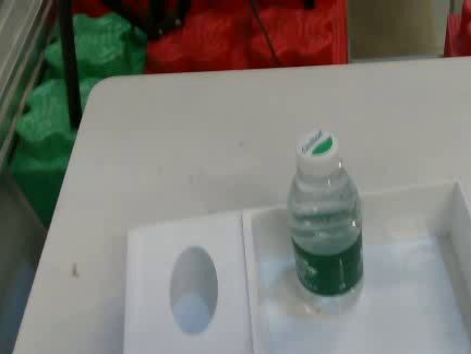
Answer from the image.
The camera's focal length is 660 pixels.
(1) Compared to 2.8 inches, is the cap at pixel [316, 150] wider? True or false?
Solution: false
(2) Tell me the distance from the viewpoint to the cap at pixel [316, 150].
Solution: It's roughly 18.4 inches from the lens.
